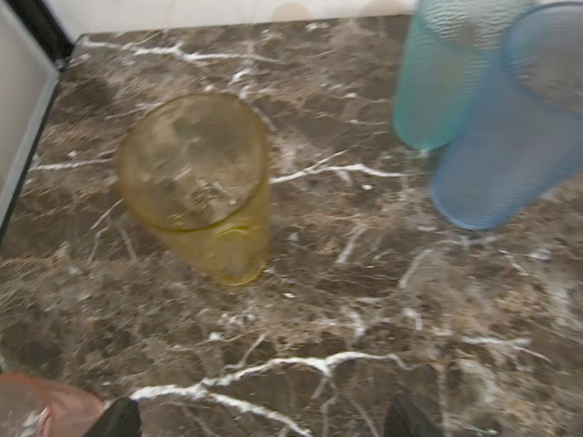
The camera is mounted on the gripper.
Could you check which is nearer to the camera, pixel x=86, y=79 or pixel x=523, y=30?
pixel x=523, y=30
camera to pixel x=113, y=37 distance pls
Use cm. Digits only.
42.6
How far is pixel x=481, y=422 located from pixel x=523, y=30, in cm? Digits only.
24.0
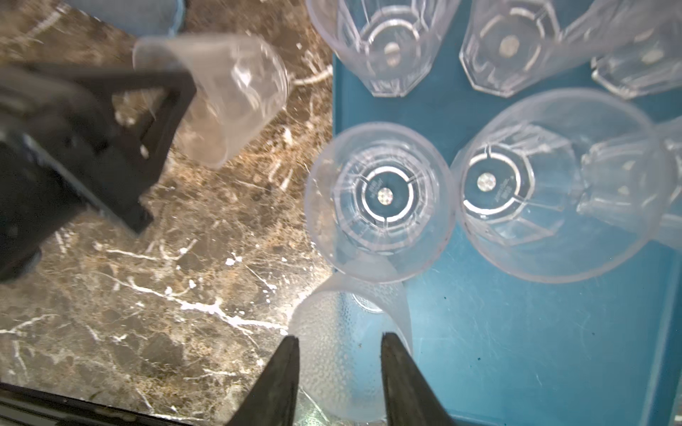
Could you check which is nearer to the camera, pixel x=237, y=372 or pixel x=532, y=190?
pixel x=532, y=190
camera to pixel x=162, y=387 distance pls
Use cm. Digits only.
32.7
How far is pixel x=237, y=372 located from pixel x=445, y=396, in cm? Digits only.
23.8
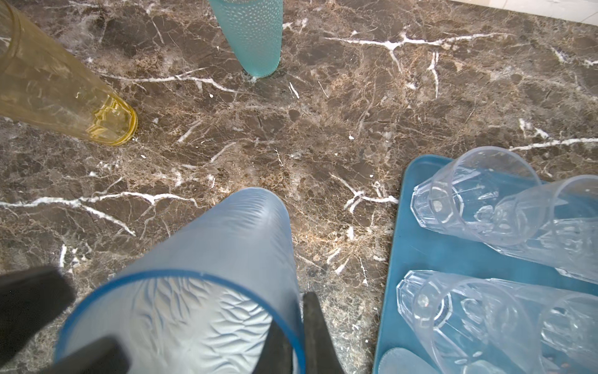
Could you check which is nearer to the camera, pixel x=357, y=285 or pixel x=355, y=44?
pixel x=357, y=285
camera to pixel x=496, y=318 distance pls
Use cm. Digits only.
19.6
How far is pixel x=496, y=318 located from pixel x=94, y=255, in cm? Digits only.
45.2
